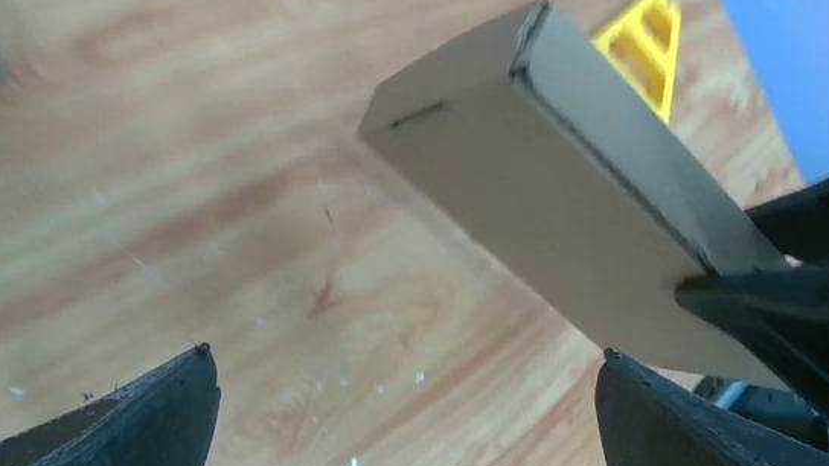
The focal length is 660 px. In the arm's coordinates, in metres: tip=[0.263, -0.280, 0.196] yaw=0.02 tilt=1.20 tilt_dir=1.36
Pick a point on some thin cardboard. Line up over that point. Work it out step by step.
Thin cardboard: at (511, 124)
Going straight down, the gripper lands at: (204, 406)
Offset right in the picture: about 0.056 m
Offset up in the picture: about 0.088 m
Picture right, in the arm's axes = (cos(yaw), sin(yaw)) = (cos(0.02), sin(0.02)) = (1.000, 0.020)
Picture up, in the arm's axes = (-sin(yaw), cos(yaw)) = (-0.020, 1.000)
Move = offset right * picture right + offset up * picture up = 0.056 * (1.000, 0.020) + 0.088 * (-0.020, 1.000) = (0.054, 0.089) m
Target = tip + move = (0.263, -0.280) + (0.054, 0.089) = (0.317, -0.191) m
Length of the move = sqrt(0.054^2 + 0.089^2) = 0.104 m
Lined up before moving (within 0.02 m)? 0.104 >= 0.02, so no
